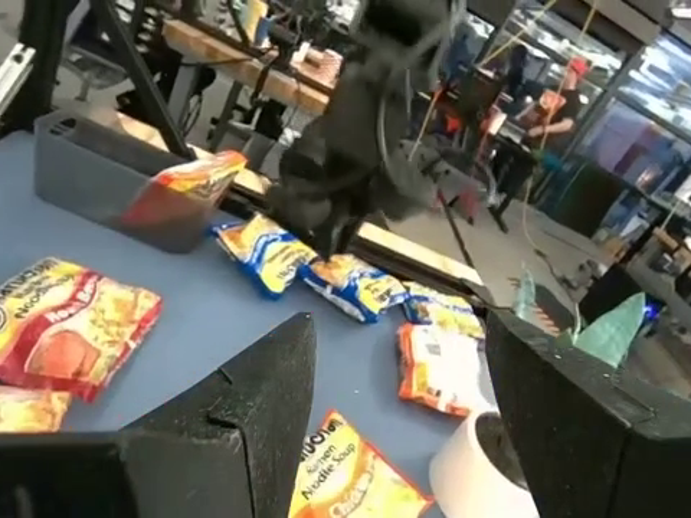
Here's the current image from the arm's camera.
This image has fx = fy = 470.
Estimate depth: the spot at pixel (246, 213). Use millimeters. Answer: 688 millimeters
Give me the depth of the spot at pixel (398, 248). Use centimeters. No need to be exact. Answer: 82 centimeters
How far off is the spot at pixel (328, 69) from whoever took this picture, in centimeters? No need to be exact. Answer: 170 centimeters
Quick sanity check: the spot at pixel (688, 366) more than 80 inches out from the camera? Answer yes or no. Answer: yes
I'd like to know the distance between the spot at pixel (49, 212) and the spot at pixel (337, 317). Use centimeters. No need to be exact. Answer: 34 centimeters
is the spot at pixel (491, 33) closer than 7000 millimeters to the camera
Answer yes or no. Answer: yes
